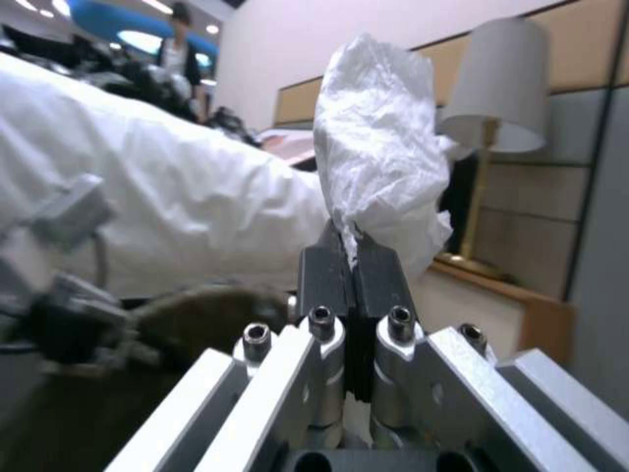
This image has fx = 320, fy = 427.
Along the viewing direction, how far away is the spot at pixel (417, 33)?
Its depth is about 157.0 centimeters.

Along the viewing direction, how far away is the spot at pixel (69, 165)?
Its depth is about 51.1 centimeters.

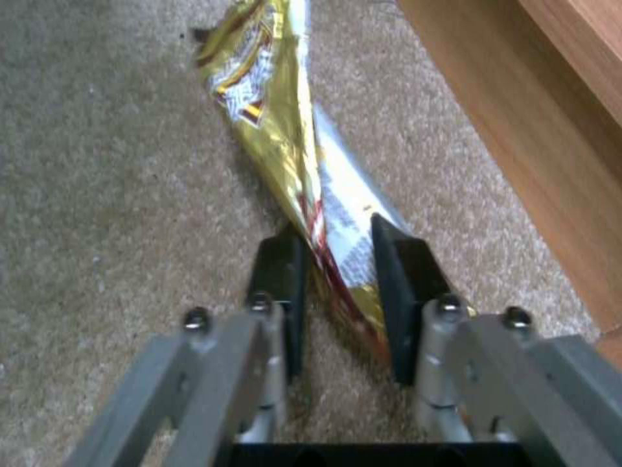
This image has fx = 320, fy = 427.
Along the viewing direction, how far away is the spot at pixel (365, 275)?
Its depth is about 12.0 centimeters.

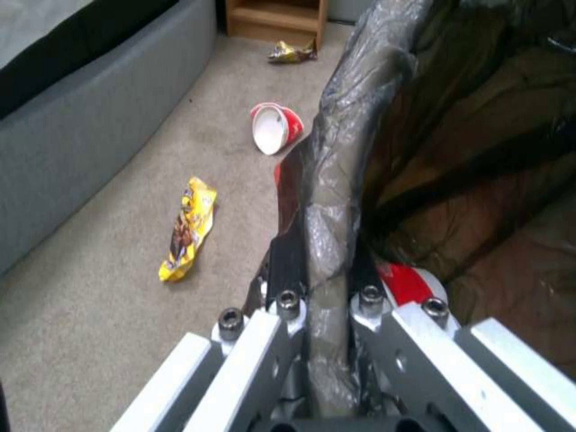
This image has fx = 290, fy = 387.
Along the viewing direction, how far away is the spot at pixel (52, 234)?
Its depth is about 58.6 centimeters.

